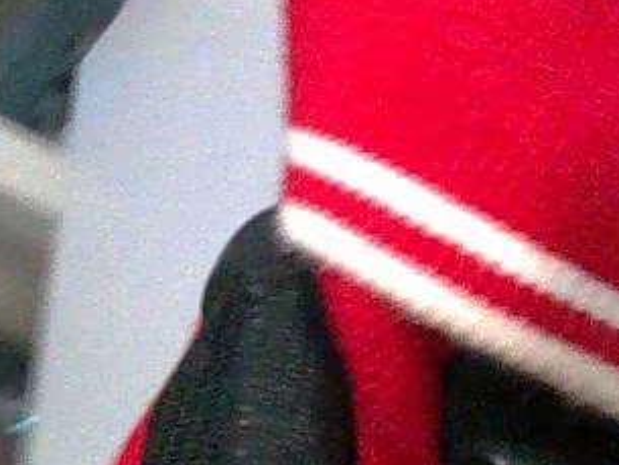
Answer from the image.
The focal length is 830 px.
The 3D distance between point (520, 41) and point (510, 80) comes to 0.4 cm.
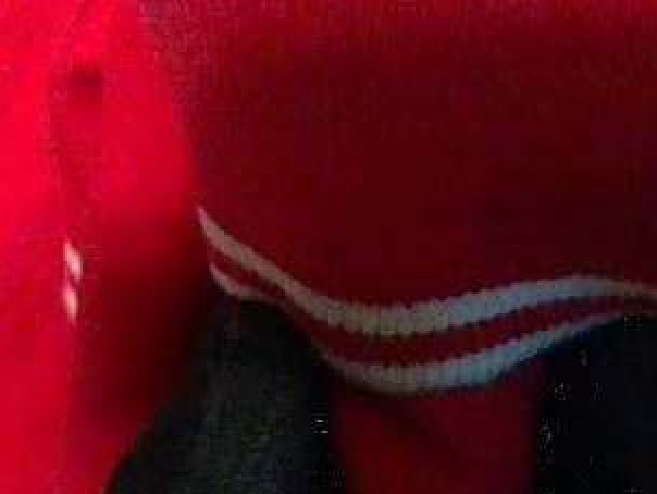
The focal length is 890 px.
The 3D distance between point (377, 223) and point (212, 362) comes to 1.7 cm.
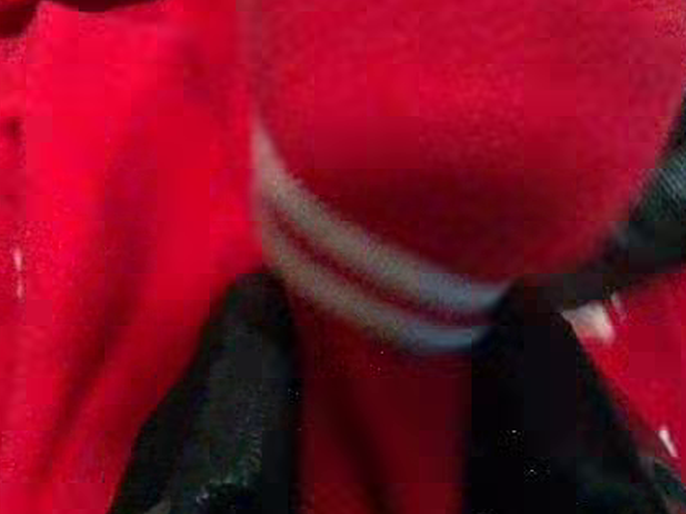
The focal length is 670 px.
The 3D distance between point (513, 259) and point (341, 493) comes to 3.0 cm.
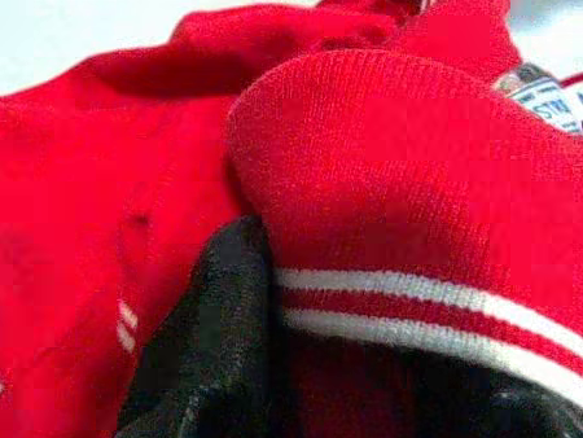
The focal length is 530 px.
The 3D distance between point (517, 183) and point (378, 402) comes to 3.3 cm.
